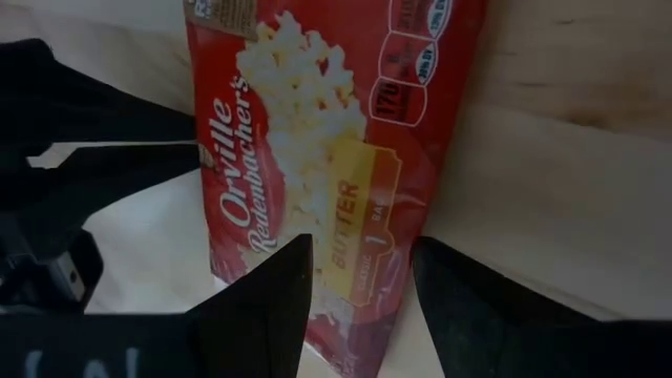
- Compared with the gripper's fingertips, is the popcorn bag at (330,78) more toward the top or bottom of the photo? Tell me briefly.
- The popcorn bag at (330,78) is closer to the top edge than the gripper's fingertips.
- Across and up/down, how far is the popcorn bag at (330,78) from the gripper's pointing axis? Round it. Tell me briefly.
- Go 1 cm left and 5 cm up.
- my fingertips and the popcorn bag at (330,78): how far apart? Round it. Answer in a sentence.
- Right now, the popcorn bag at (330,78) is 6 cm from the gripper tips.
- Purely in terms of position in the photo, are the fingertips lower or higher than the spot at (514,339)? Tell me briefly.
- The fingertips are higher in the photo.
